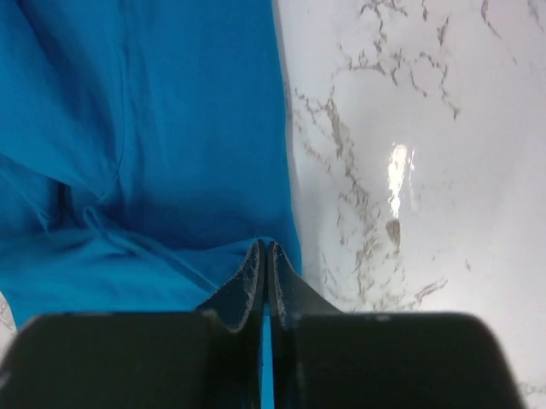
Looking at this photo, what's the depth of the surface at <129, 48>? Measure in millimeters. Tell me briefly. 158 mm from the camera.
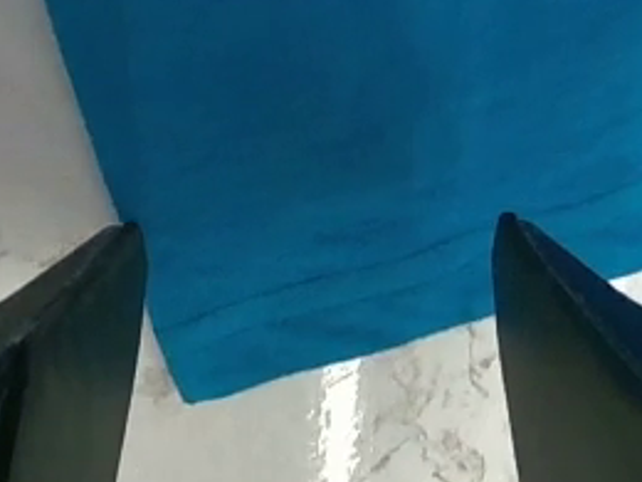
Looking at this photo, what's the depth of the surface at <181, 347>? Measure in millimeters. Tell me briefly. 173 mm from the camera.
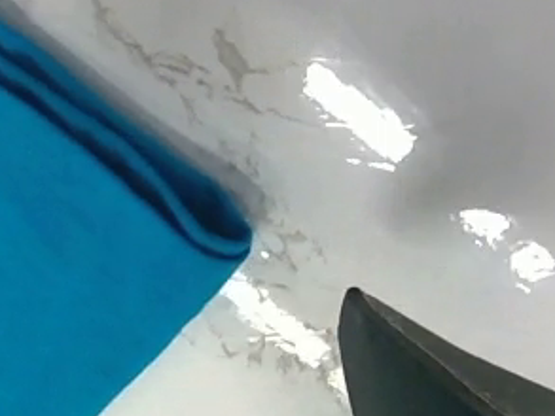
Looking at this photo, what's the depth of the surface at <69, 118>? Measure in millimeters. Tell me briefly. 169 mm from the camera.
